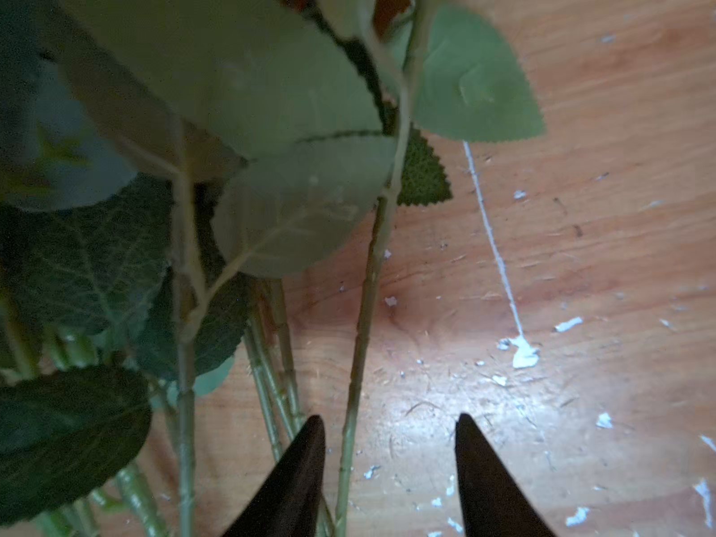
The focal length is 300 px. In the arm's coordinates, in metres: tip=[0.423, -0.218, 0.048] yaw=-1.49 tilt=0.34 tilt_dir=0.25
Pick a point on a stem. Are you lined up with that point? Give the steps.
Stem: pixel (357, 375)
Where the gripper would land: (389, 374)
Error right in the picture: about -0.013 m
Error up in the picture: about -0.001 m
Picture right, in the arm's axes = (cos(yaw), sin(yaw)) = (cos(-1.49), sin(-1.49)) = (0.081, -0.997)
Picture up, in the arm's axes = (-sin(yaw), cos(yaw)) = (0.997, 0.081)
Move = error right * picture right + error up * picture up = -0.013 * (0.081, -0.997) + (-0.001) * (0.997, 0.081) = (-0.002, 0.013) m
New position = tip + move = (0.423, -0.218) + (-0.002, 0.013) = (0.421, -0.205) m
Length of the move = sqrt((-0.002)^2 + 0.013^2) = 0.013 m
Lined up (within 0.02 m)? 0.013 < 0.02, so yes
